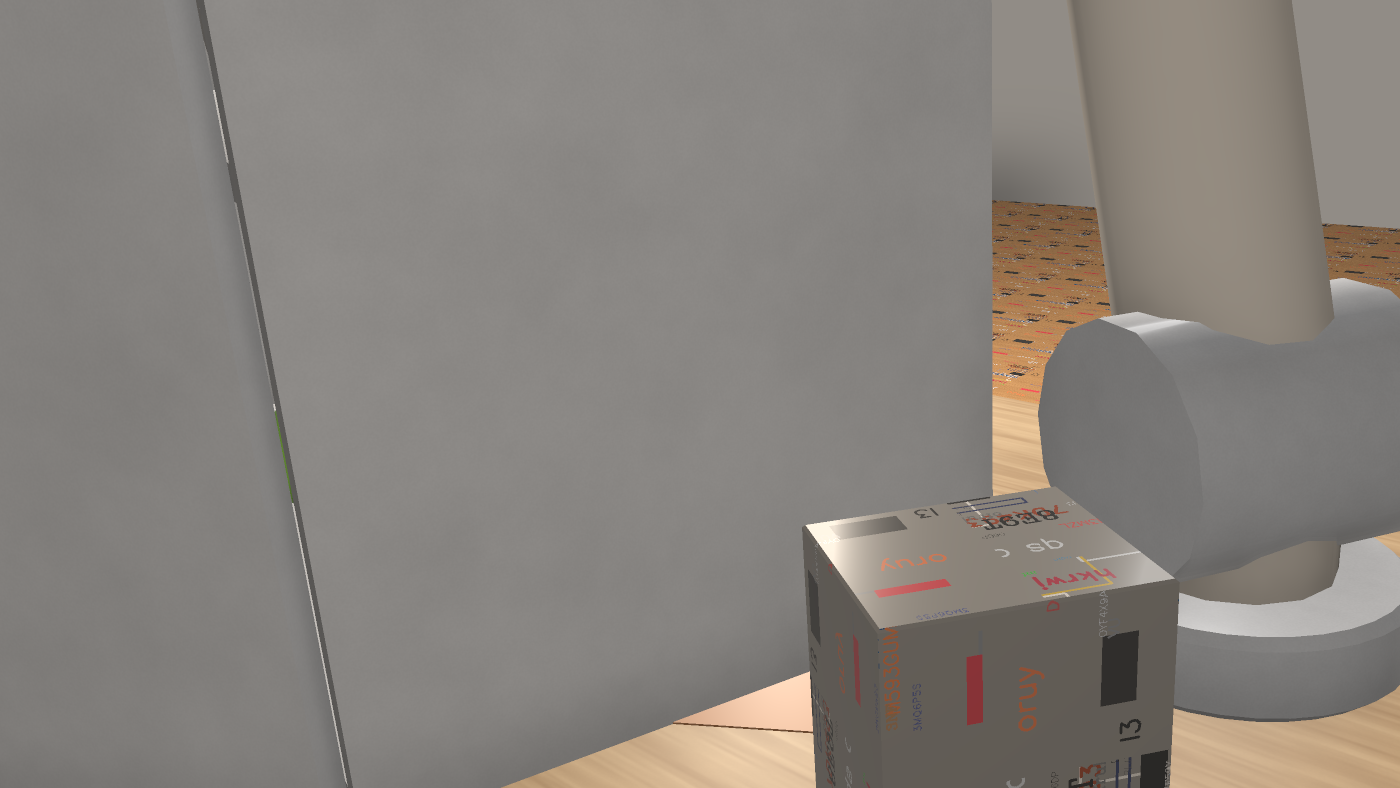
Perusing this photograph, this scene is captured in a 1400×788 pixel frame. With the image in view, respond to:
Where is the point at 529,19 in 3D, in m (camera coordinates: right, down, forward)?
(-0.053, -0.117, 0.389)

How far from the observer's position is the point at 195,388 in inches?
14.71

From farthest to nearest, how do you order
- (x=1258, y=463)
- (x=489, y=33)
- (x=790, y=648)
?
(x=790, y=648)
(x=1258, y=463)
(x=489, y=33)

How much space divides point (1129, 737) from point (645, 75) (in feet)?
0.822

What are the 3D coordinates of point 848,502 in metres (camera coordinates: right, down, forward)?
(0.060, 0.044, 0.498)

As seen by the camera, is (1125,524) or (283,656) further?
(1125,524)

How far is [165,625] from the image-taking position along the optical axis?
0.407 meters

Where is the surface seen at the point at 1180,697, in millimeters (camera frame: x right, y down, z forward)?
(178, 112, 459)

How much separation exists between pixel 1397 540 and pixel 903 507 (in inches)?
10.00

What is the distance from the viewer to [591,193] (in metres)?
0.413

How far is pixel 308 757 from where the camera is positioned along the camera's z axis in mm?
410

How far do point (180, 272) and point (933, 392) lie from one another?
288mm

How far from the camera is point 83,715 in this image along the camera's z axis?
16.94 inches

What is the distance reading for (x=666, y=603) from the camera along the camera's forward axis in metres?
0.467

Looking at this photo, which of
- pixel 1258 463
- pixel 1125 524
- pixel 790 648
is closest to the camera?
pixel 1258 463

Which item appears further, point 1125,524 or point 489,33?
point 1125,524

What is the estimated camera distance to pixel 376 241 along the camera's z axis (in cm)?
38.2

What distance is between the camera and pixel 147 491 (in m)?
0.391

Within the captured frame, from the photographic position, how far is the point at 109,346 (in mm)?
377

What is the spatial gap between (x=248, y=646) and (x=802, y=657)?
0.216 m

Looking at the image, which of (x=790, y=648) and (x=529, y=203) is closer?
(x=529, y=203)

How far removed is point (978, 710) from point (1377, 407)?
236 mm

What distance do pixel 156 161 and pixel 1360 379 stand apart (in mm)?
405
